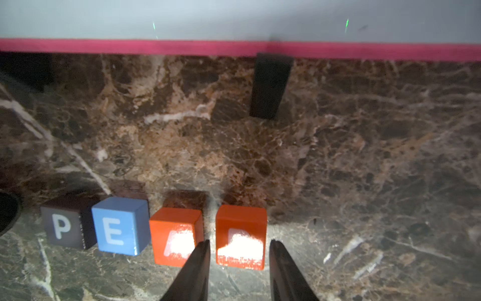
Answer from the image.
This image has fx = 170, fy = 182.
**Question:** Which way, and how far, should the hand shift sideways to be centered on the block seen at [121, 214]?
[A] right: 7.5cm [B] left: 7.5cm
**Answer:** [B]

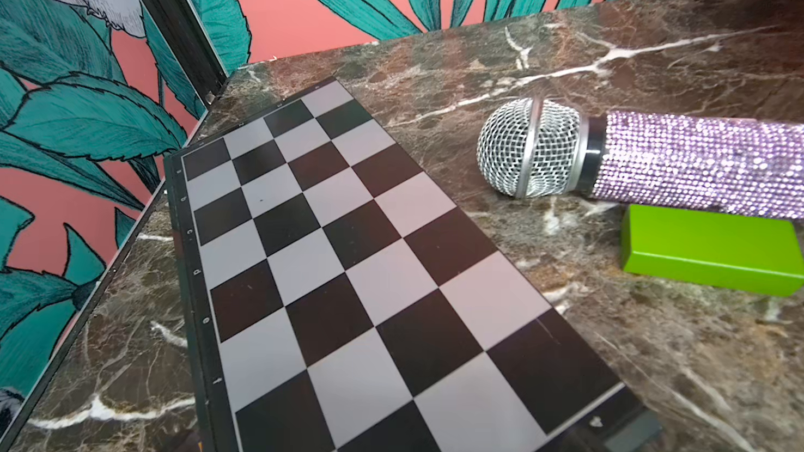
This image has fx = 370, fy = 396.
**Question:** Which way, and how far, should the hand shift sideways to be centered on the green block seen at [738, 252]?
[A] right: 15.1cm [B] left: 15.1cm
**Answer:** [A]

